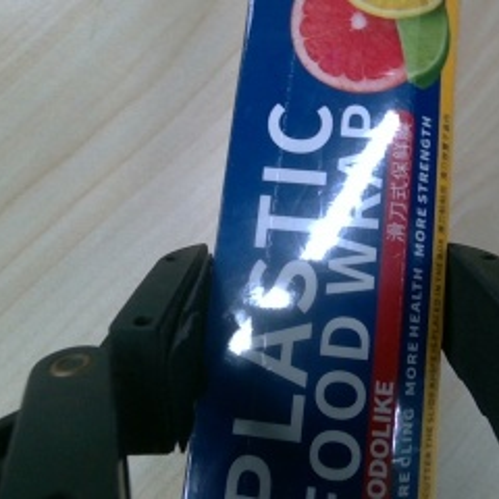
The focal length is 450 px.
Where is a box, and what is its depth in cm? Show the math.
Pixel: (314, 429)
Endpoints: (217, 244), (444, 256)
Span in pixels = √((444 - 217)² + (256 - 244)²) = 227 px
Actual span ≈ 4.1 cm
Depth = focal length × actual span / span in pixels = 450 × 4.1 / 227 = 8.1 cm
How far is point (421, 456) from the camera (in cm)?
7.6
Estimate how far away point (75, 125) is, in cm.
14.8
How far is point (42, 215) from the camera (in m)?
0.144
